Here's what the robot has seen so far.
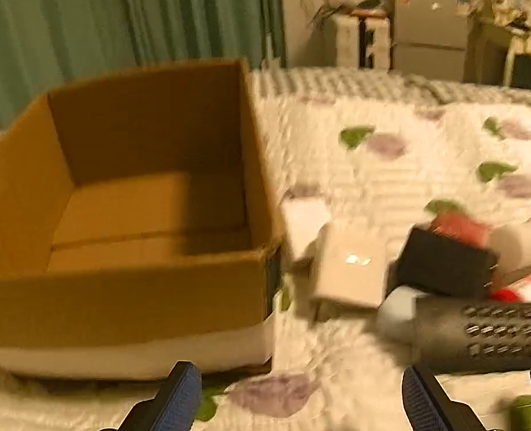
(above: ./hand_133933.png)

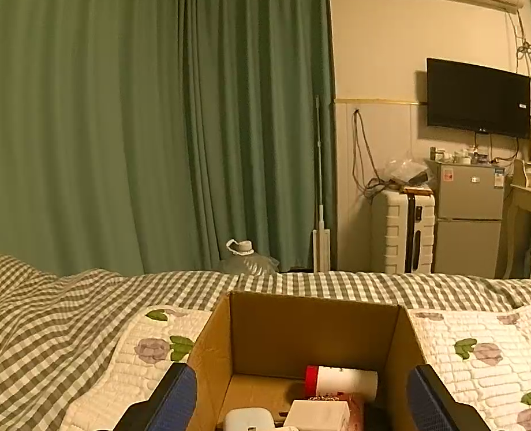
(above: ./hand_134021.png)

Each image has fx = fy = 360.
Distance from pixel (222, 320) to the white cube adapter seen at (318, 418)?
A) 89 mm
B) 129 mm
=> B)
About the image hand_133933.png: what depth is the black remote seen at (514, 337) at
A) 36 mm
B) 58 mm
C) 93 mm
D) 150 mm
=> D)
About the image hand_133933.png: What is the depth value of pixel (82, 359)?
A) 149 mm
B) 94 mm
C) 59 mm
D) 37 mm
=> A)
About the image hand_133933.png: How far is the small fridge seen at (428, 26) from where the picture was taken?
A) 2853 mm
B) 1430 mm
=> B)
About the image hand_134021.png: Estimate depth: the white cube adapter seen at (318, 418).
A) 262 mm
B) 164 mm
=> A)
